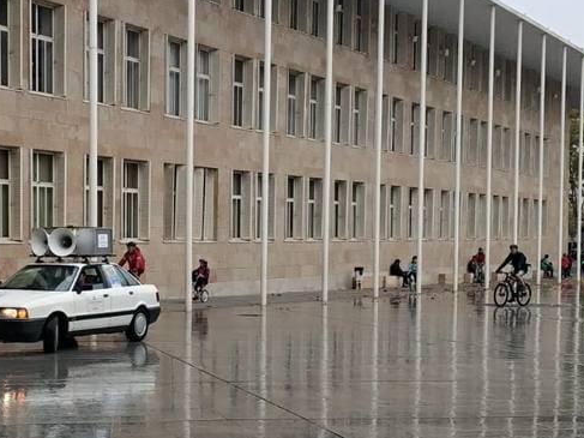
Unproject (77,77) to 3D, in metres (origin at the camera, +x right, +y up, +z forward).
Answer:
(-5.97, 3.94, 34.12)

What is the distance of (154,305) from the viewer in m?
22.9

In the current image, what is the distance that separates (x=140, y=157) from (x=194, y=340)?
1522 cm

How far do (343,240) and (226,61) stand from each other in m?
11.5

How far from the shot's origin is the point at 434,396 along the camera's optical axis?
1478 cm

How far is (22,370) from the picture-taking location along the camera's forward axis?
1695 cm

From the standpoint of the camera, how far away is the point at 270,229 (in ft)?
149

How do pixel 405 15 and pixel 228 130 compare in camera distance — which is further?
pixel 405 15

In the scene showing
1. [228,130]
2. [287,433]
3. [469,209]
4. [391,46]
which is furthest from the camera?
[469,209]

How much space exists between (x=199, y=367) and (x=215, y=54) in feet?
84.2

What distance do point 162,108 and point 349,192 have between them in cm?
1512

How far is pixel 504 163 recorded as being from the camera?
231ft

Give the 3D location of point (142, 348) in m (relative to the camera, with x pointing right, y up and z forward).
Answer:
(-2.58, -2.23, 21.05)

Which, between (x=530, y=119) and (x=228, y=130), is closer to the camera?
(x=228, y=130)

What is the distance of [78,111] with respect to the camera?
3404 cm

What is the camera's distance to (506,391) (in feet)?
50.6

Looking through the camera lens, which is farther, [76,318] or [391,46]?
[391,46]

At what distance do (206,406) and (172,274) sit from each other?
2580 centimetres

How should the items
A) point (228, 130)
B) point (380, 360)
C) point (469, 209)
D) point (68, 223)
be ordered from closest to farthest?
point (380, 360) < point (68, 223) < point (228, 130) < point (469, 209)

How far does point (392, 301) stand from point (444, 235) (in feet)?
69.1

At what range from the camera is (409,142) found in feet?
190

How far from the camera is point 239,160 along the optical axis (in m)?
43.1

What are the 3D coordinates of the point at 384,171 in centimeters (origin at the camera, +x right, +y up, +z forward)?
(398, 207, 5487)
